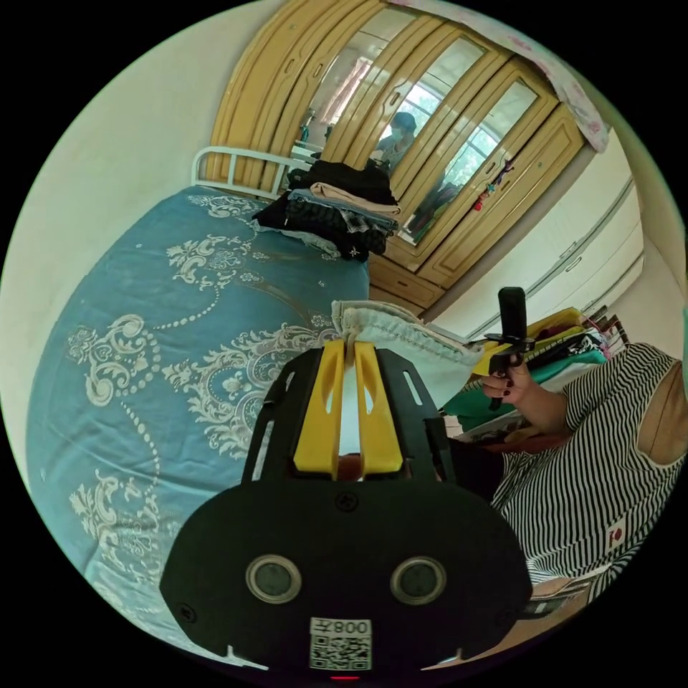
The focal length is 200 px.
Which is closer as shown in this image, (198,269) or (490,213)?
(198,269)

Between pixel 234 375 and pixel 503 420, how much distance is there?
46.94 inches

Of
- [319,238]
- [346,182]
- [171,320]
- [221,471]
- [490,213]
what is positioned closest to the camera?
[221,471]

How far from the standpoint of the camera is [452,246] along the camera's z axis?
4.406ft

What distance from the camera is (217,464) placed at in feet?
1.173

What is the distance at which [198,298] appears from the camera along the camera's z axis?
0.517m

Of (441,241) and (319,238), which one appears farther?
(441,241)

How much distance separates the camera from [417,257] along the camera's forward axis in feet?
4.778

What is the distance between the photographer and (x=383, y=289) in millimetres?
1805

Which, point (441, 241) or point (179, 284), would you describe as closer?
point (179, 284)

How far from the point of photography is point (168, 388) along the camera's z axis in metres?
0.378

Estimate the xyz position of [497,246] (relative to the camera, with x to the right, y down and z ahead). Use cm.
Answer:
(126.3, -88.1, 127.6)

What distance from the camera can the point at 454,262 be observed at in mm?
1485

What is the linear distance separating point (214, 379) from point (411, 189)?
148.3cm

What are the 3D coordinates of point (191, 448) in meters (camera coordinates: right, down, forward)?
(-0.356, 0.221, 0.346)

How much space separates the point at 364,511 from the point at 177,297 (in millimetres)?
726

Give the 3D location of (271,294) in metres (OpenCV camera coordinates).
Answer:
(-0.255, -0.193, 0.640)

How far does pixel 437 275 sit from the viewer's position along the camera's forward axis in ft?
5.298

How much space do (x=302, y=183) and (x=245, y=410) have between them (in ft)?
2.686

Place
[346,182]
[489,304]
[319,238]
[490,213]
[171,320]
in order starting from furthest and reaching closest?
[489,304], [490,213], [319,238], [346,182], [171,320]

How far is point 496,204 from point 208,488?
204.8 centimetres

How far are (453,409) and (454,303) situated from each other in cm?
114.1

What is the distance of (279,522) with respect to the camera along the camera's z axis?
4.2 cm
